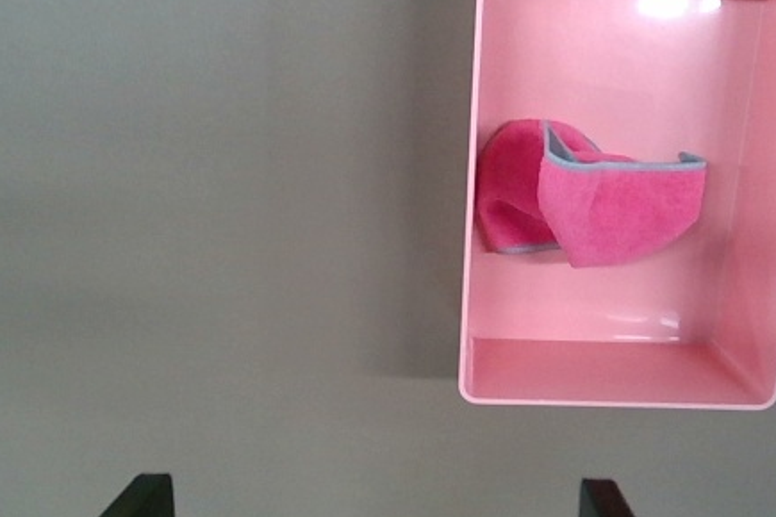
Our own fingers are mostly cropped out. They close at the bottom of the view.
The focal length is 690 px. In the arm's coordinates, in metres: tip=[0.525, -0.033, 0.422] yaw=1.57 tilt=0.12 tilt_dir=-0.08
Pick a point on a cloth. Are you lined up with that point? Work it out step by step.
Cloth: at (603, 205)
Where the gripper would land: (415, 195)
Offset right in the image ≈ 0.135 m
Offset up in the image ≈ 0.005 m
Image right, in the arm's axes = (cos(yaw), sin(yaw)) = (cos(1.57), sin(1.57)) = (0.001, 1.000)
Image up, in the arm's axes = (-sin(yaw), cos(yaw)) = (-1.000, 0.001)
Move = offset right × image right + offset up × image up = 0.135 × (0.001, 1.000) + 0.005 × (-1.000, 0.001) = (-0.005, 0.135) m
Target = tip + move = (0.525, -0.033) + (-0.005, 0.135) = (0.520, 0.102) m
Length of the move = √((-0.005)² + 0.135²) = 0.135 m
Lined up (within 0.02 m)? 0.135 ≥ 0.02, so no
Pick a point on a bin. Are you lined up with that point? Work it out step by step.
Bin: at (621, 373)
Where the gripper would land: (415, 195)
Offset right in the image ≈ 0.163 m
Offset up in the image ≈ -0.137 m
Image right, in the arm's axes = (cos(yaw), sin(yaw)) = (cos(1.57), sin(1.57)) = (0.001, 1.000)
Image up, in the arm's axes = (-sin(yaw), cos(yaw)) = (-1.000, 0.001)
Move = offset right × image right + offset up × image up = 0.163 × (0.001, 1.000) + (-0.137) × (-1.000, 0.001) = (0.137, 0.163) m
Target = tip + move = (0.525, -0.033) + (0.137, 0.163) = (0.662, 0.130) m
Length of the move = √(0.137² + 0.163²) = 0.213 m
Lined up (within 0.02 m)? 0.213 ≥ 0.02, so no
